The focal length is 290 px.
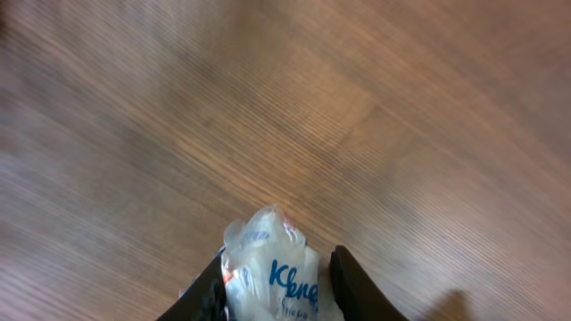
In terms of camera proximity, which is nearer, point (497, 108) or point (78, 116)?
point (78, 116)

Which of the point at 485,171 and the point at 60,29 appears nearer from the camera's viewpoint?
the point at 60,29

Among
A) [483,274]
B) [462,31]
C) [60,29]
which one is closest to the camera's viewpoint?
[60,29]

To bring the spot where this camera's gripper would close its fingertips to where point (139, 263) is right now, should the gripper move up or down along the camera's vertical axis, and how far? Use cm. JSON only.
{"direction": "down", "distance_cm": 3.4}

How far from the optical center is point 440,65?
0.620 ft

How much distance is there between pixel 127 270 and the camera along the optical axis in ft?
0.621

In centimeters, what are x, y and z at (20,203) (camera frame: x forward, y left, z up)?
(17.7, 16.5, -2.7)

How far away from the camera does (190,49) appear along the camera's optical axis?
0.571 ft

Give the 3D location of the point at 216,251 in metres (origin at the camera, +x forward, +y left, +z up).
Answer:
(0.193, 0.047, -0.061)

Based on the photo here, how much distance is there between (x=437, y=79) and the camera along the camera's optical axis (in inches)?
7.48

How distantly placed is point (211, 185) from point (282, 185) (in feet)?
0.151

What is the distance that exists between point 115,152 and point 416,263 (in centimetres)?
21.6

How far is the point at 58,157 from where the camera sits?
17.6 centimetres

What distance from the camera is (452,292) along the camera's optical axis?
213 mm

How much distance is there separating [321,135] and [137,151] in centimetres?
11.6

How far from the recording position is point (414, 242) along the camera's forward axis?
0.204m

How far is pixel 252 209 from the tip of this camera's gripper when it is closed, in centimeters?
9.8

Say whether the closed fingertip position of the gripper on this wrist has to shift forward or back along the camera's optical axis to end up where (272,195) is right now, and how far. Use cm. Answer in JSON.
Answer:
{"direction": "forward", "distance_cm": 9.6}

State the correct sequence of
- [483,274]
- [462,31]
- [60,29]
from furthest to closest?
1. [483,274]
2. [462,31]
3. [60,29]

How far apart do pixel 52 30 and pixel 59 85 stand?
0.031 meters

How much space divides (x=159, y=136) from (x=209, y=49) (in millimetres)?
62

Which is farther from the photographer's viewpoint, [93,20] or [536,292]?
[536,292]

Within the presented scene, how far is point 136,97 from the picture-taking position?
175 mm

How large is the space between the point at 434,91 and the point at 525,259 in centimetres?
14.6

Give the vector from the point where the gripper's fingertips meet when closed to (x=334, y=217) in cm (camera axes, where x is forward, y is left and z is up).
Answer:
(10.2, -3.3, -0.4)

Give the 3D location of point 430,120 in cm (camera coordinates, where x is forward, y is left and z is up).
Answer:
(19.3, -9.7, 2.7)

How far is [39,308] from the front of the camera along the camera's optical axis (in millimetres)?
188
